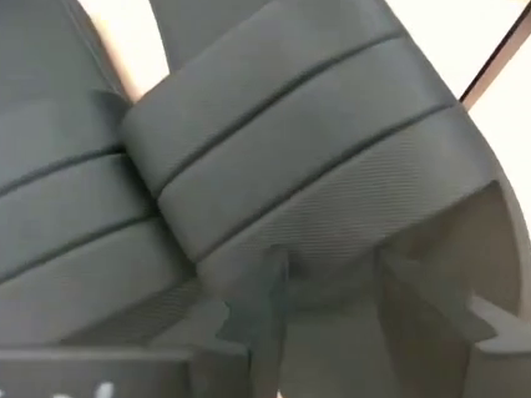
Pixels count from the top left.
Operator: Project the fingertip-to-black slide at pixel 8,48 vector onto the approach axis: how long is it, in centimeters?
Robot: 11.5 centimeters.
Operator: Relative to the gripper, how far over to the left or right is the black slide at pixel 8,48, in centimeters?
Robot: Left: 15.5 centimeters.
